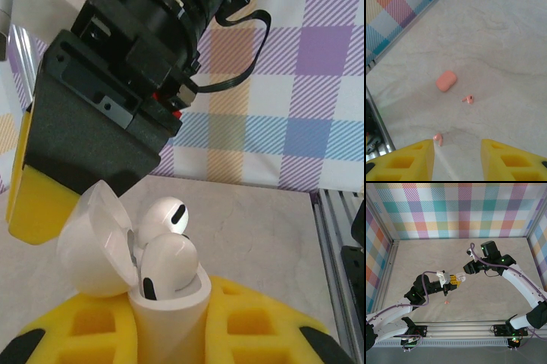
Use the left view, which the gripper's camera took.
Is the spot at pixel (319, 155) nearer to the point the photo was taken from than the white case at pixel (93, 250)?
no
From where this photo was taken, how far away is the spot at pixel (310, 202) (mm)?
654 mm
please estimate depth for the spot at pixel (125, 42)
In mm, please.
117 mm
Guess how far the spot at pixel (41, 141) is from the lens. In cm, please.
10.7 cm
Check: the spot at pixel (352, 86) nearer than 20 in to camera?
no
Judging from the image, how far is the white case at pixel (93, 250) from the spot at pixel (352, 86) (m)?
0.676 m
